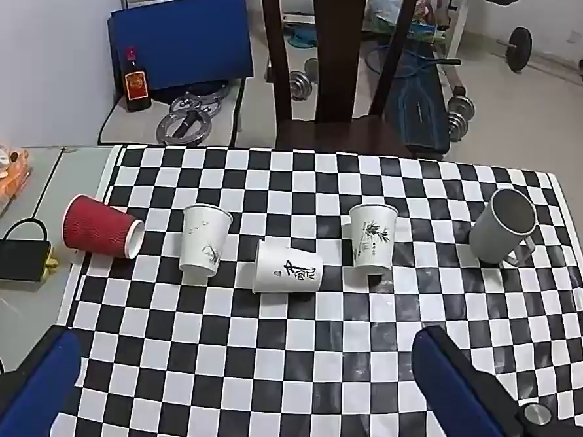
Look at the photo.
Starting from the middle of the photo, should the arm slide left or right to avoid the grey mug?
Answer: Left.
The arm nudges the white paper cup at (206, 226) directly toward the grey mug. In which image direction does the white paper cup move, left or right?
Answer: Right.
